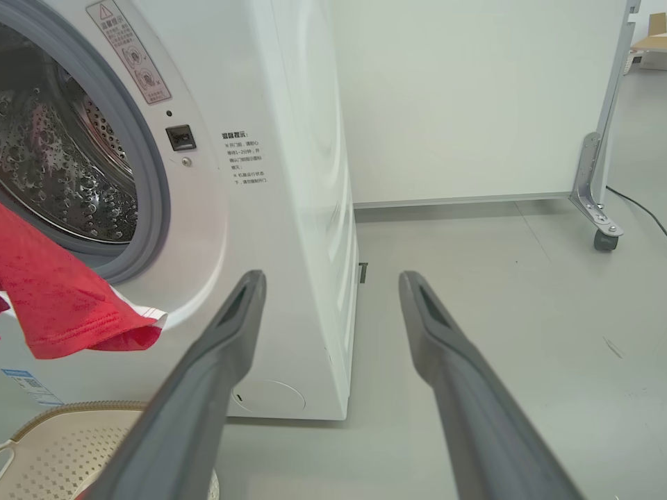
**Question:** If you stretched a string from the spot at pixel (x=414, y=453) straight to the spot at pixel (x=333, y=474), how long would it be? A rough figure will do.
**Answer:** about 12 cm

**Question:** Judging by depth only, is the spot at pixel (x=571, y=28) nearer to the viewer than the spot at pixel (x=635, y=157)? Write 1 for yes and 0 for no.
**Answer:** 1

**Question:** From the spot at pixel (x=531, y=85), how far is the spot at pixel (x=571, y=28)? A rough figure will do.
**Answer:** about 11 cm

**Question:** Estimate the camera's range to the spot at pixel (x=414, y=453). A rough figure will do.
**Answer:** about 47 cm

